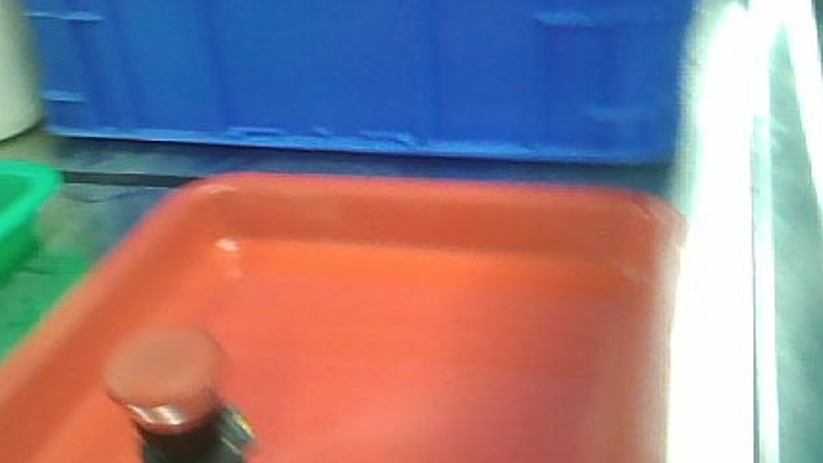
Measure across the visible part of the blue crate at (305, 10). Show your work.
Actual span ≈ 39.4 cm
Endpoints: (27, 10), (690, 10)
Apparent span = 690 − 27 = 663 px
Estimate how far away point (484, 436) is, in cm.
36.2
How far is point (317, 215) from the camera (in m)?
0.488
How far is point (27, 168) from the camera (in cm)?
54.4
